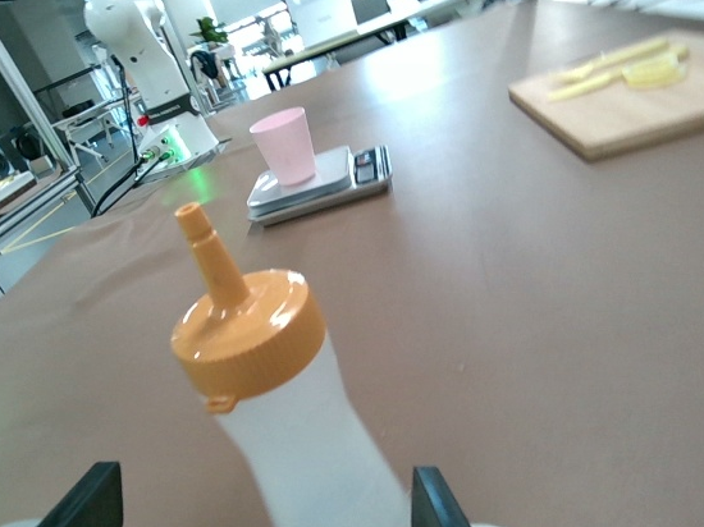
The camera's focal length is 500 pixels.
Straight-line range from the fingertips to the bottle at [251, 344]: 46 mm.
